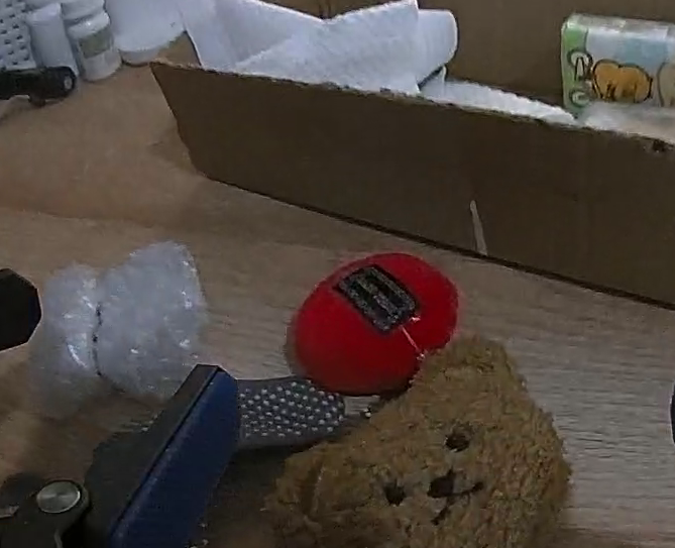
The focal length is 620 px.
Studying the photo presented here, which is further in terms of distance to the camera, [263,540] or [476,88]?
[476,88]

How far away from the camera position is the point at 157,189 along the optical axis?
293mm

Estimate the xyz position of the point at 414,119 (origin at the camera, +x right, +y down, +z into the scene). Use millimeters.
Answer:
(22, -45, 178)

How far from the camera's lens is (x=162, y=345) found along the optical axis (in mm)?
184

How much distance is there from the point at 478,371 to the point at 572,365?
46 mm

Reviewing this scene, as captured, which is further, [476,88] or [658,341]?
[476,88]

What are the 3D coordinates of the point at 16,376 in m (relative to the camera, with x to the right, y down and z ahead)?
(-0.130, 0.044, 0.224)

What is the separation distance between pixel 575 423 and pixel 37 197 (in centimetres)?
28.5

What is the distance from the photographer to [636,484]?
148mm

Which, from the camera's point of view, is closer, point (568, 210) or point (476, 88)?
point (568, 210)

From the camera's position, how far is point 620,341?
0.18 meters

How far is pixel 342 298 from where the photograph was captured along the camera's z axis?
0.18m

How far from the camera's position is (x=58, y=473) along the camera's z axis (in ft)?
0.62

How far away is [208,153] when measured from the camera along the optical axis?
0.27m

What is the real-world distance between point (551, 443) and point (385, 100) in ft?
0.35

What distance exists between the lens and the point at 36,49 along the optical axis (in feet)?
1.30

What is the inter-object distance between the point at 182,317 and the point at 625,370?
0.14 metres
